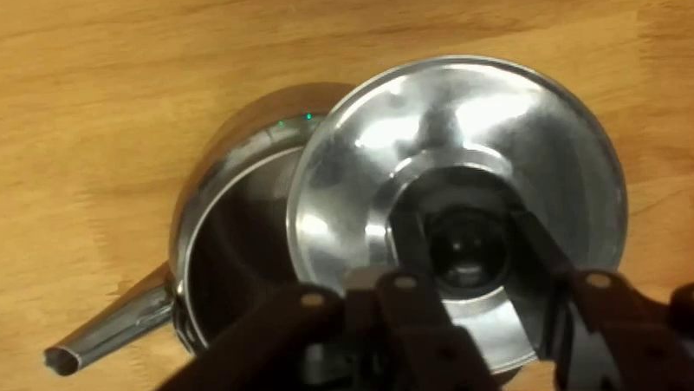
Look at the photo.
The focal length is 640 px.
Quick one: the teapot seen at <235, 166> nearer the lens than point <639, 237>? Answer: Yes.
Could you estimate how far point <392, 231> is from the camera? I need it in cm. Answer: Roughly 15.7 centimeters from the viewpoint.
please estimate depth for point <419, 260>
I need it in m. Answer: I'd say 0.140 meters.
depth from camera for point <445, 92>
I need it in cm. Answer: Somewhere near 17.0 centimeters.
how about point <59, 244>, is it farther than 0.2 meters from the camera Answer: Yes.
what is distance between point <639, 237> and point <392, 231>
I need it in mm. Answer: About 191 millimeters, straight-line.
